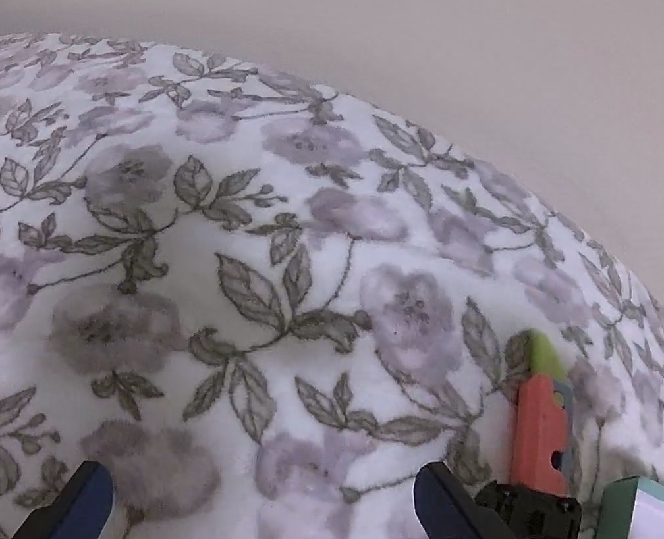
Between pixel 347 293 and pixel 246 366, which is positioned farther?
pixel 347 293

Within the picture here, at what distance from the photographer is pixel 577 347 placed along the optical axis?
0.836 ft

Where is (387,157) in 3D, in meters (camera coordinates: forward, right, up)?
(0.312, 0.046, 0.089)

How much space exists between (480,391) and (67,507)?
0.690ft

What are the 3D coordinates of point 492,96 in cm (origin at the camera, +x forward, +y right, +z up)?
(31.8, 14.5, 15.8)

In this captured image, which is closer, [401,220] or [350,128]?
[401,220]

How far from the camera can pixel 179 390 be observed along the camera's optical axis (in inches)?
7.00

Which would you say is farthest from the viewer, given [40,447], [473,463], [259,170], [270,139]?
[270,139]

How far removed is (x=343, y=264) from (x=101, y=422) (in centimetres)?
16.0

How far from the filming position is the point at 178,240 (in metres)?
0.23

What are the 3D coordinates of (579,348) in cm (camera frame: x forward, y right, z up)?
(25.5, 18.4, -4.6)

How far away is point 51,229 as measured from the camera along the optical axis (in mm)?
214

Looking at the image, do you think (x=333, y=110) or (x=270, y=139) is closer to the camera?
(x=270, y=139)

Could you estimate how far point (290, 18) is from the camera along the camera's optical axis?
33.6 centimetres

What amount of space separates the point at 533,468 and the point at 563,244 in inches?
8.17

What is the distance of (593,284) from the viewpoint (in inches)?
11.76

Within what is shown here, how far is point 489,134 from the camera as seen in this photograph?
0.34 m

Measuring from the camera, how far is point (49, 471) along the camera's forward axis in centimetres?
13.8

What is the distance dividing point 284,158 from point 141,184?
0.335 feet

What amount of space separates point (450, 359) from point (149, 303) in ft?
0.56

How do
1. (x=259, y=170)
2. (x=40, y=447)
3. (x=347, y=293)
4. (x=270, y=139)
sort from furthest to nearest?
(x=270, y=139) > (x=259, y=170) > (x=347, y=293) > (x=40, y=447)

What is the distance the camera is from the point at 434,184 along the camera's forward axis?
0.31m

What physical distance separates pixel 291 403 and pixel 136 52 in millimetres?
398
